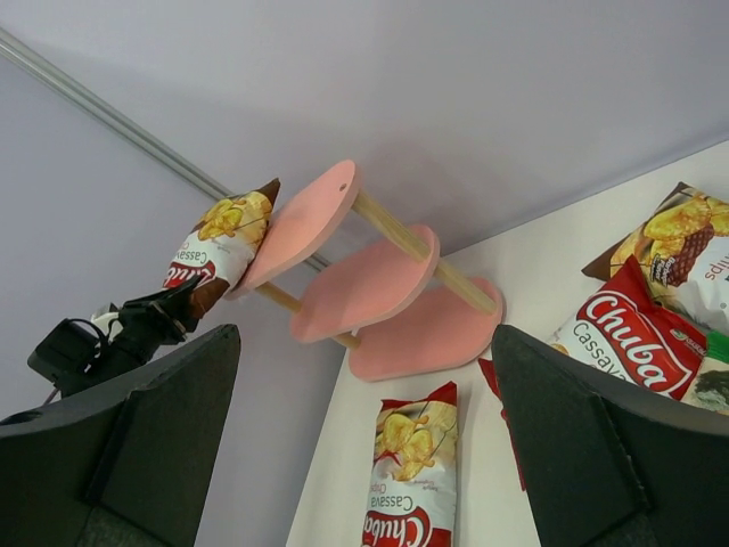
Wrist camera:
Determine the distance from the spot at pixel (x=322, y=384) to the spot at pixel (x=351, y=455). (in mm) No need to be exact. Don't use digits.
Two hundred thirty-nine millimetres
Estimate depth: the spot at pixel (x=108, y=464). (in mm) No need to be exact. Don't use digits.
Seventy-six millimetres
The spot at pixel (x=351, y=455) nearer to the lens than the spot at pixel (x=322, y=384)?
Yes
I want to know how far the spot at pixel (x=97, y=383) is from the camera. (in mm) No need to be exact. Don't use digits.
Five hundred sixty-four millimetres
